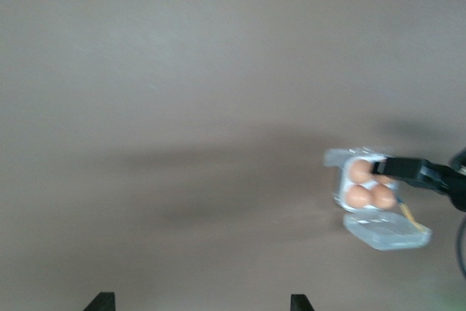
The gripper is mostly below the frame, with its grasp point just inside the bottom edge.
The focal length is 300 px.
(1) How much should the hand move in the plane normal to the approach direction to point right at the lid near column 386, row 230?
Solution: It's 0.277 m to the right and 0.036 m down in the gripper's frame.
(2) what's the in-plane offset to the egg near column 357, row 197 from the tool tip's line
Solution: 0.242 m to the right and 0.014 m up.
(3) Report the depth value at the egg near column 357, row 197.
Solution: Its depth is about 0.511 m.
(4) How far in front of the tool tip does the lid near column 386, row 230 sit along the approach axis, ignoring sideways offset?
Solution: 0.317 m forward.
